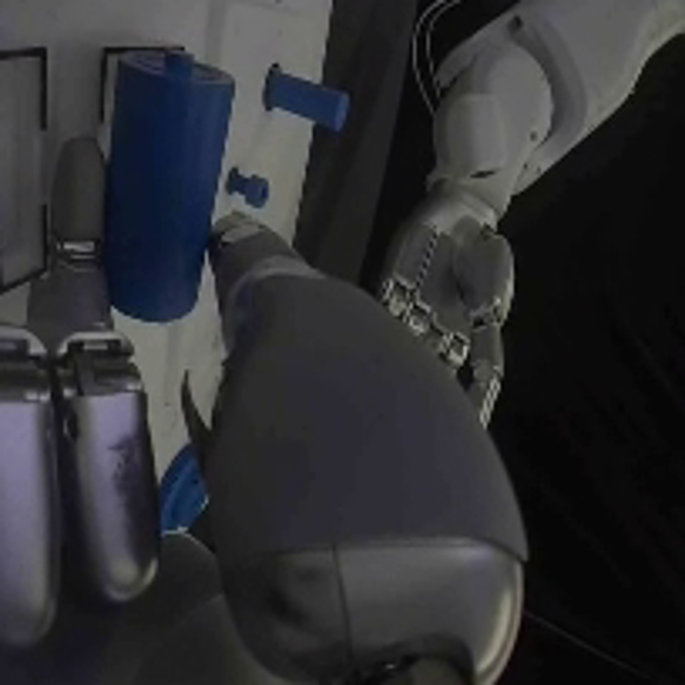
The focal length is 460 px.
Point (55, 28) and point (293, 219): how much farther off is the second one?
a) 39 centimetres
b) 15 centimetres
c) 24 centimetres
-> c
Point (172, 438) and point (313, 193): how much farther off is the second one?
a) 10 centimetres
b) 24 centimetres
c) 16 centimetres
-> a
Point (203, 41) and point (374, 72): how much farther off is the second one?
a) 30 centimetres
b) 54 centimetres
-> a
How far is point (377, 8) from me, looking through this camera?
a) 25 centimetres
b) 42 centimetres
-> b
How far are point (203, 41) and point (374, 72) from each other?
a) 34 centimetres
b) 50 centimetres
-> a
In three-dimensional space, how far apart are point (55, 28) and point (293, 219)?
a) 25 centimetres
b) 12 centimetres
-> a
